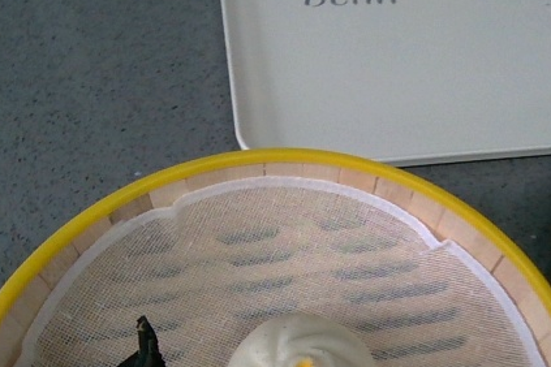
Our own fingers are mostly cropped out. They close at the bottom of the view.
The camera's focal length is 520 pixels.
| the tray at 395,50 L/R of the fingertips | right |
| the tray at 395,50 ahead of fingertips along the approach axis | 33.8 centimeters |
